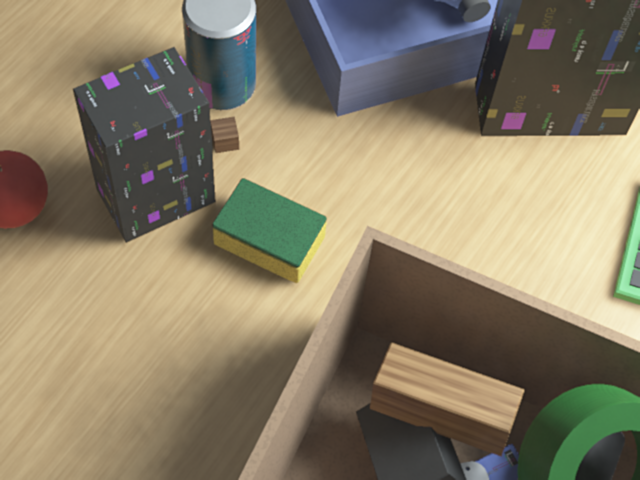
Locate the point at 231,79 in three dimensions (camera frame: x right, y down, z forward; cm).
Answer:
(-8.2, -14.9, 110.4)

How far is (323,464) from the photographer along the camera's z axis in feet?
3.241

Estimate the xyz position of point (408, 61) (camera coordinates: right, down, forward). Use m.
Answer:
(0.083, -0.168, 1.114)

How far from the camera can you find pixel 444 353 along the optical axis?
1014 millimetres

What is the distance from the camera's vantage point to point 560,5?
97.7 centimetres

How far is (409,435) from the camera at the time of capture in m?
0.923

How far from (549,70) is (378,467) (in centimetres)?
38.8

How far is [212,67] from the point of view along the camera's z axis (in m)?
1.085

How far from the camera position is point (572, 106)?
3.641 feet

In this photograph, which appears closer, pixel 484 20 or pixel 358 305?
pixel 358 305

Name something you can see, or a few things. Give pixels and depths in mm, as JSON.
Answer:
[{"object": "sponge", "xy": [269, 230], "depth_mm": 1049}, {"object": "block", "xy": [225, 134], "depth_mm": 1112}]

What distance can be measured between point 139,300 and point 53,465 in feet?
0.534

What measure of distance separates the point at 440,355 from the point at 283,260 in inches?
6.27

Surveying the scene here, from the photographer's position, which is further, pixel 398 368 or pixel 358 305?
pixel 358 305

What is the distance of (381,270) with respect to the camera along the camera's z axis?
0.937 m

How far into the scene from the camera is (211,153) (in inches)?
40.42

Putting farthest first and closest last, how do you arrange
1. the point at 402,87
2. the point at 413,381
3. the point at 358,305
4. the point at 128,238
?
the point at 402,87 → the point at 128,238 → the point at 358,305 → the point at 413,381

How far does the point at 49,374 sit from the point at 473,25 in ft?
1.796
